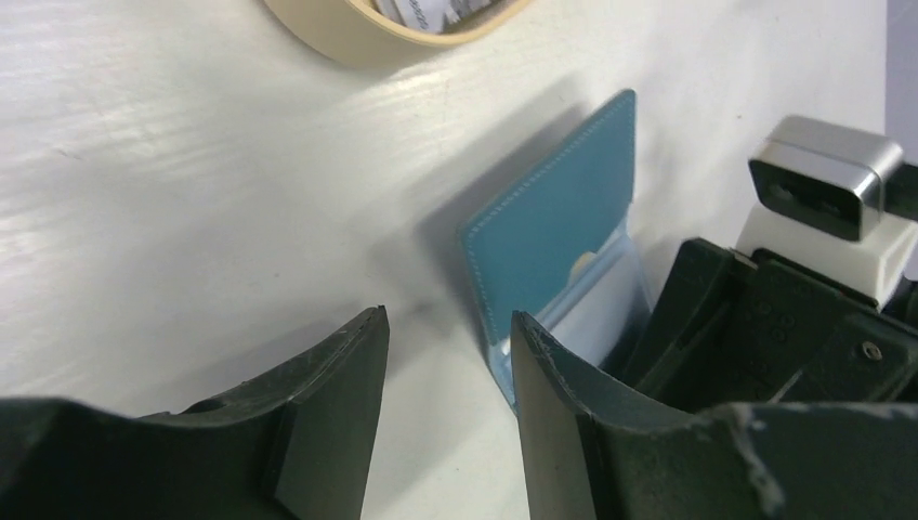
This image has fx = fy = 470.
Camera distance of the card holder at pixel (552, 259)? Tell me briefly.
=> Close to 0.189 m.
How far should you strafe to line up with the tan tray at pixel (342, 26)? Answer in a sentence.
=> My estimate is 0.027 m left.
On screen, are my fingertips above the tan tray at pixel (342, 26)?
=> No.
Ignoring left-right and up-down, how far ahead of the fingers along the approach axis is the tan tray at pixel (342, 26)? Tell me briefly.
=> 0.039 m in the pointing direction.
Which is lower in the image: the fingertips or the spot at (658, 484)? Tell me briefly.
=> The spot at (658, 484) is lower in the image.
